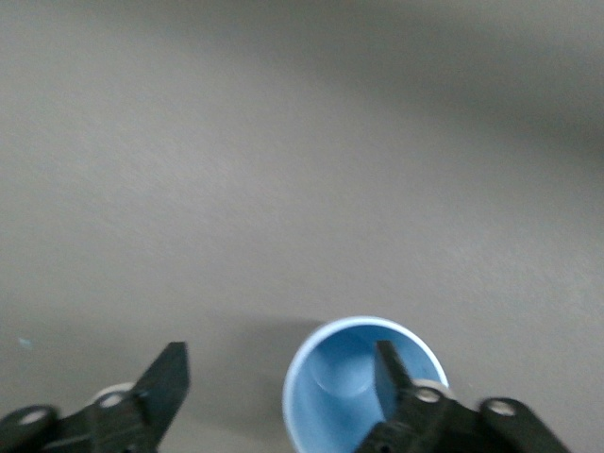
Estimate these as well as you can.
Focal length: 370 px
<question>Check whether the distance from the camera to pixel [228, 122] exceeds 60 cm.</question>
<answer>no</answer>
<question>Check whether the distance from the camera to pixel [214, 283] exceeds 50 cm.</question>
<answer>no</answer>
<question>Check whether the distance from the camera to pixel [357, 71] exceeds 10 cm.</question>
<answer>yes</answer>
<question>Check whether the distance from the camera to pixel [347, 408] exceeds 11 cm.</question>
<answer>yes</answer>
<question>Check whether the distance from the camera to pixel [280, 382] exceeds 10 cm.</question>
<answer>yes</answer>
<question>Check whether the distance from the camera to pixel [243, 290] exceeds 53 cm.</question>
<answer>no</answer>
